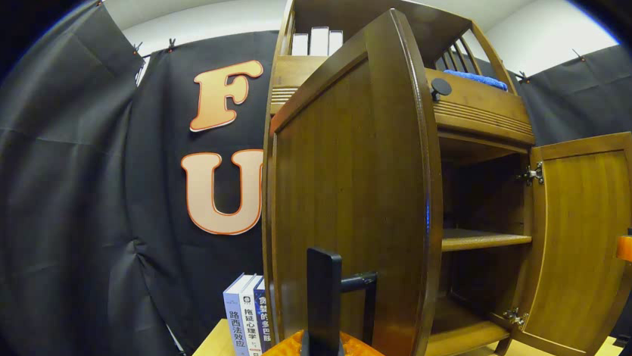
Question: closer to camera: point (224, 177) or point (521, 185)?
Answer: point (521, 185)

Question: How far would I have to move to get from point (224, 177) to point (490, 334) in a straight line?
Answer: 941 mm

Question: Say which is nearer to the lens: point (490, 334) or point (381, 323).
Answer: point (381, 323)

